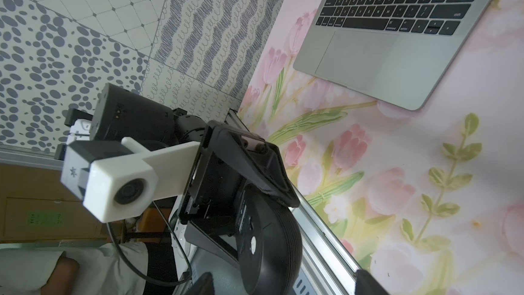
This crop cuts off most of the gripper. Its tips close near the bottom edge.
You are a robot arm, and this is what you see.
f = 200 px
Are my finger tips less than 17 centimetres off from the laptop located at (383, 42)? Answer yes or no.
No.
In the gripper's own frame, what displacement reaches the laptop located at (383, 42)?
Right 15.6 centimetres, up 11.0 centimetres, forward 30.9 centimetres.
